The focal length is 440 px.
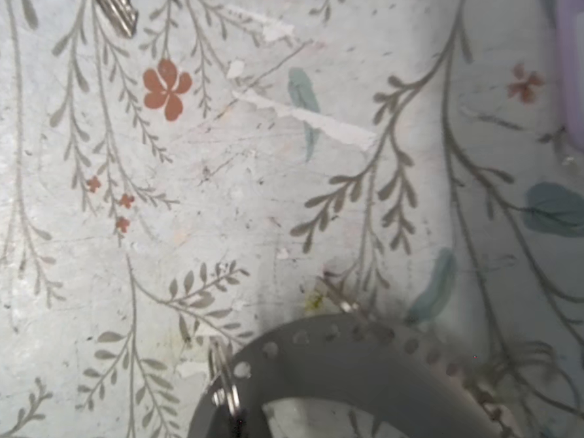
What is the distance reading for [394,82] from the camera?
0.413 feet

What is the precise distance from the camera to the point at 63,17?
0.351 feet

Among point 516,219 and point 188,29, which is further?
point 516,219

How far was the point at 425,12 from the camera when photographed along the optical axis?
0.405ft

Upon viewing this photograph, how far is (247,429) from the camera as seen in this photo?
0.283 feet

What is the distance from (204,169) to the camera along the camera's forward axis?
12.2cm

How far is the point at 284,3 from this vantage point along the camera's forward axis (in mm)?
116

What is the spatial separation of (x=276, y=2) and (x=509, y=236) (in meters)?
0.10

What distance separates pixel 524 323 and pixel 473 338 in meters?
0.02

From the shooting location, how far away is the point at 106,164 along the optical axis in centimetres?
11.6

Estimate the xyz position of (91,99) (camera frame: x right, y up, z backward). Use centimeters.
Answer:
(-5.5, 3.1, -11.2)

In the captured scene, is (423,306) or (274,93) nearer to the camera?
(274,93)

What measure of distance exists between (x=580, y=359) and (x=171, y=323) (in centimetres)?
12.9

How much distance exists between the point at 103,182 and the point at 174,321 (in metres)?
0.04

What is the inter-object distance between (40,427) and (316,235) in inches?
3.86

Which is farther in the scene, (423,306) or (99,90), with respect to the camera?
(423,306)

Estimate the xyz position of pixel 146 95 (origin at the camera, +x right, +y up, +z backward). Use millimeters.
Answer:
(-40, 32, -115)

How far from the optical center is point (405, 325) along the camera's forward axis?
0.14 metres

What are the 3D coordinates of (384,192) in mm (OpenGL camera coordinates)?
(26, 8, -132)

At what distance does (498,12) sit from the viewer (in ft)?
0.42

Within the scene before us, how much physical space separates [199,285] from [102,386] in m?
0.04
